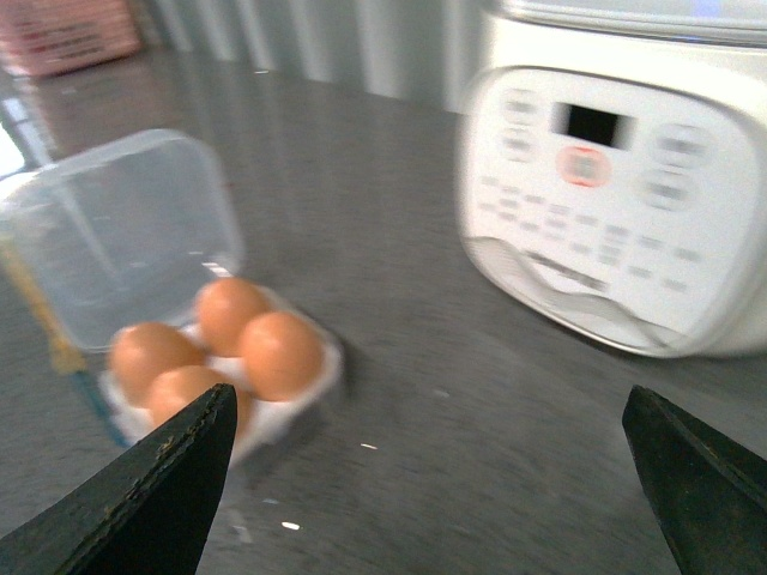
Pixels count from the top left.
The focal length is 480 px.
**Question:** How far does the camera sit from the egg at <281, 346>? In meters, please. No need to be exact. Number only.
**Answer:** 0.23

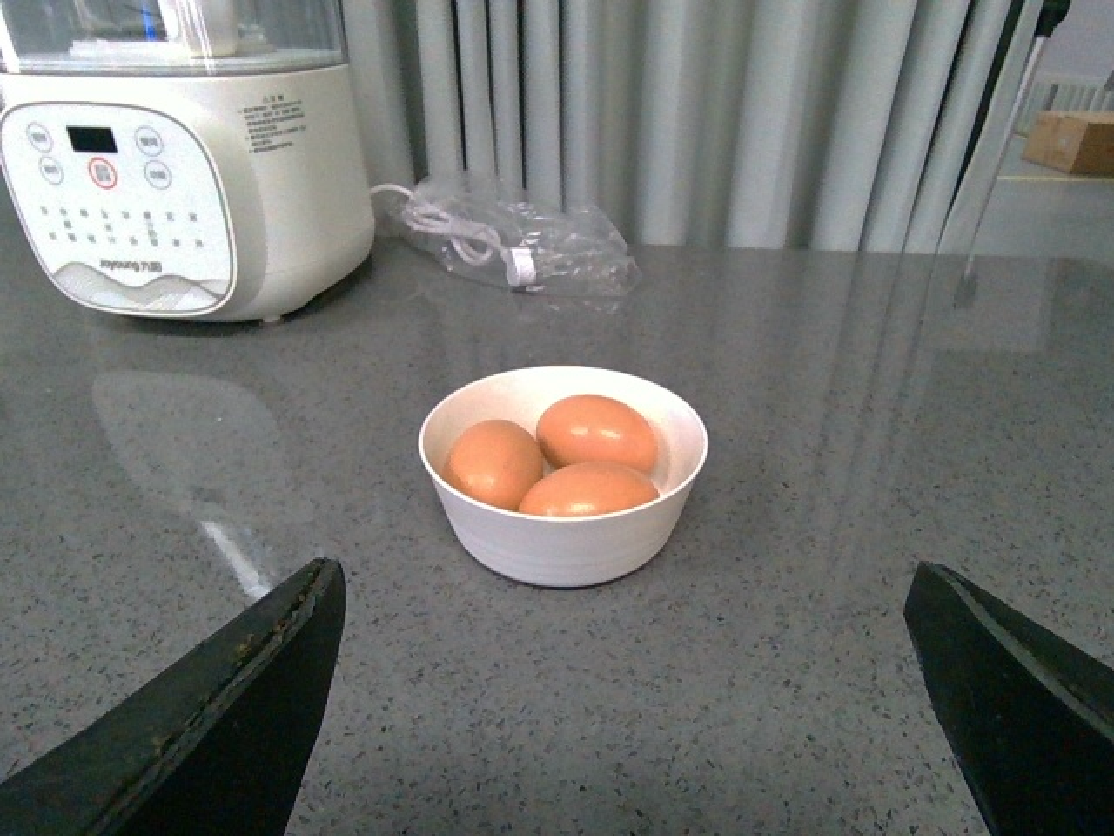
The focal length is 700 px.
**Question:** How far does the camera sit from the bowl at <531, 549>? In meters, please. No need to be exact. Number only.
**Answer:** 0.25

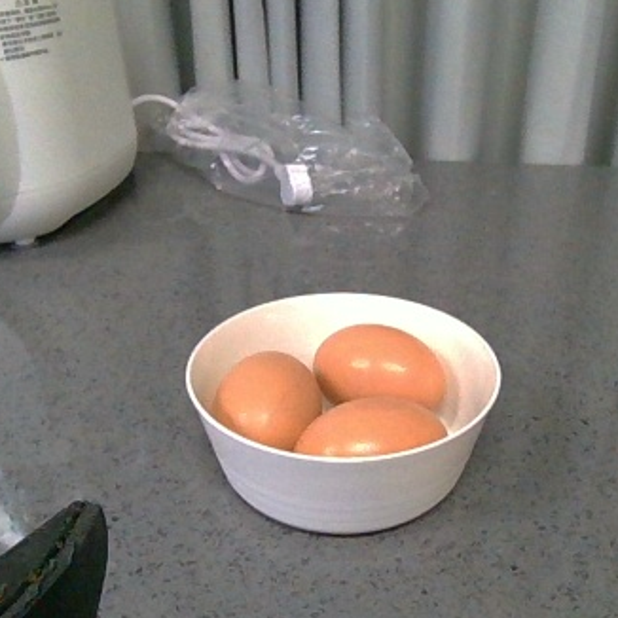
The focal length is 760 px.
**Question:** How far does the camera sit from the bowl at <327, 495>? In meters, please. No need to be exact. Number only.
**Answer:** 0.25

